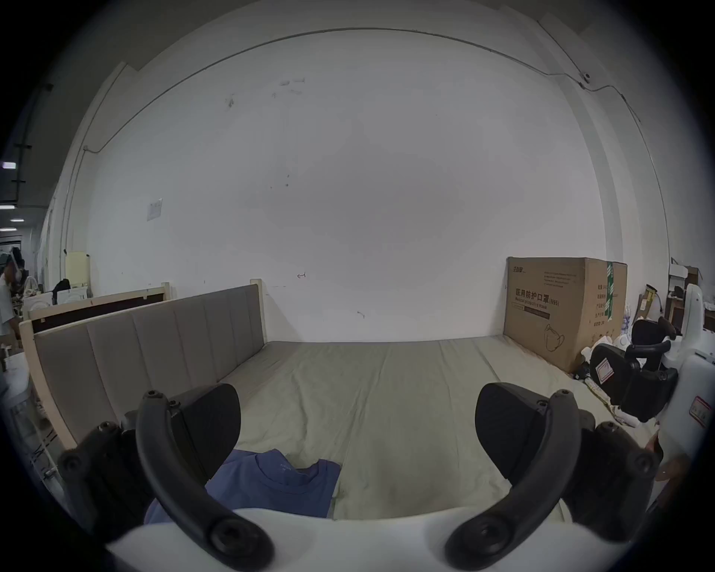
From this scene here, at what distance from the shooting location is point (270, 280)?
117.9 centimetres

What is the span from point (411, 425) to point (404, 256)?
33.64 inches

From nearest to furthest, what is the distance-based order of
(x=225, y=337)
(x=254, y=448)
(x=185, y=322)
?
1. (x=254, y=448)
2. (x=185, y=322)
3. (x=225, y=337)

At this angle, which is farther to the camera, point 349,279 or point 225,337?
point 349,279

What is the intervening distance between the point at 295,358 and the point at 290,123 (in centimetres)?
143.0

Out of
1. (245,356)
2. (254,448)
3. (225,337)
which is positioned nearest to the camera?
(254,448)

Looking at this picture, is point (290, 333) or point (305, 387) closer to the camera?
point (305, 387)

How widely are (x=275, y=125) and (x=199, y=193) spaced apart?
716 mm

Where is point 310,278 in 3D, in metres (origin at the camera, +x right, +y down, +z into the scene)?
(-0.266, -0.046, 1.170)

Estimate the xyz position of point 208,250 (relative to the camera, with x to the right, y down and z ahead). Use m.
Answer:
(-0.991, -0.243, 1.172)

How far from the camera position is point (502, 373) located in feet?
2.259

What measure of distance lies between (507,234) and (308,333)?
1.368 meters

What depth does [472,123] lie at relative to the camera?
3.269ft

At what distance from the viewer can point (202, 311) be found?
659 mm

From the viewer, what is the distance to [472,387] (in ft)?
2.088

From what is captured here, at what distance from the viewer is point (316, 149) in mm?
1089

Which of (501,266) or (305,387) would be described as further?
(501,266)

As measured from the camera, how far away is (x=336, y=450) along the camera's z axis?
412mm

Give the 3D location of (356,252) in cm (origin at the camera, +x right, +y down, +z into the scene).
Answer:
(-0.5, -19.0, 114.6)

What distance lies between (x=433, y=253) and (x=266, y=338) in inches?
43.59

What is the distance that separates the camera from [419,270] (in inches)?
45.02

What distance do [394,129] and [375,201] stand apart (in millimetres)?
513

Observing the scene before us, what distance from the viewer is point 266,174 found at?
1.114 m
